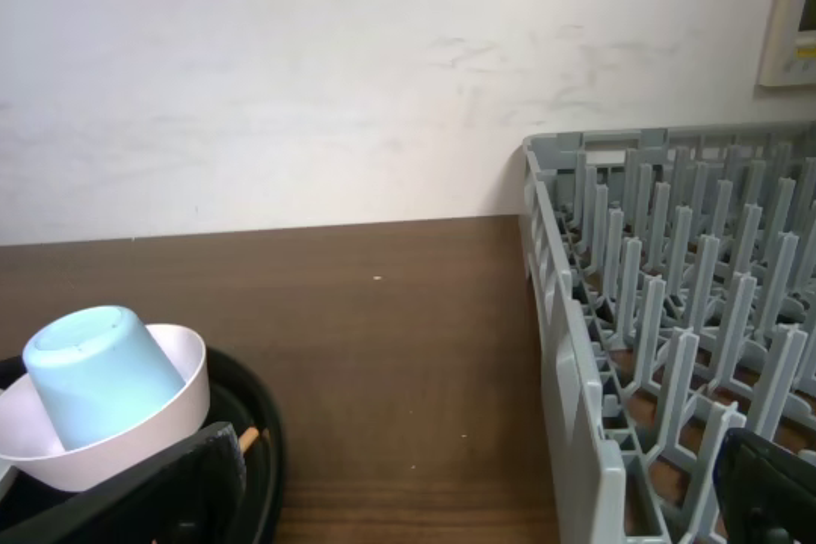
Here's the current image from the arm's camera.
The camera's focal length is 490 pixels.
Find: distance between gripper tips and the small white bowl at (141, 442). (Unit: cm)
28.3 cm
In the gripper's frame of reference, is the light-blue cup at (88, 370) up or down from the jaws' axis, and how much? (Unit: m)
0.102 m down
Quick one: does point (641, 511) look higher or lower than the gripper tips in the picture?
lower
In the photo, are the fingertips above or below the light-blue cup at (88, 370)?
below
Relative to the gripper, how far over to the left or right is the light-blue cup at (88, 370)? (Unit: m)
0.228 m left
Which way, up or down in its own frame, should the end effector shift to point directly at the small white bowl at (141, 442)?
down
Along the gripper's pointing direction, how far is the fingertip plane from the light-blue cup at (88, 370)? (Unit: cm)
16.3 cm
